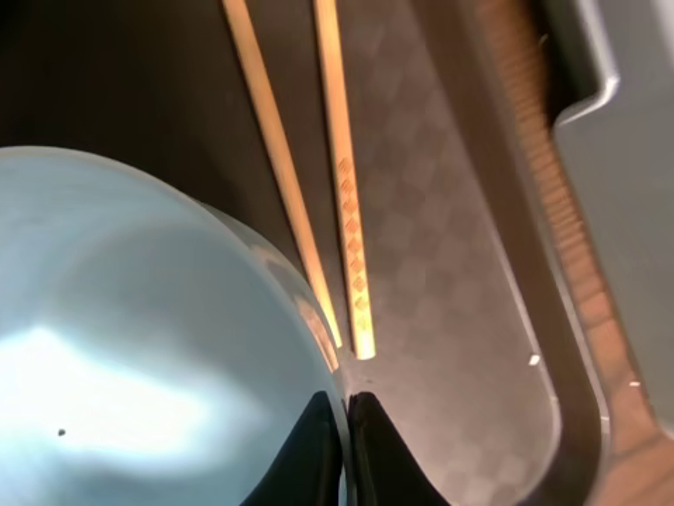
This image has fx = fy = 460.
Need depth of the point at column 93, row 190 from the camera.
10.6 centimetres
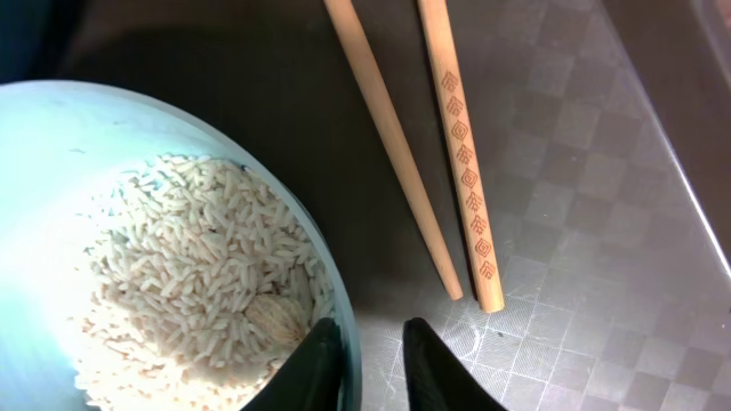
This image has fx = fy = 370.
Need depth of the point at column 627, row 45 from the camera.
10.5 centimetres
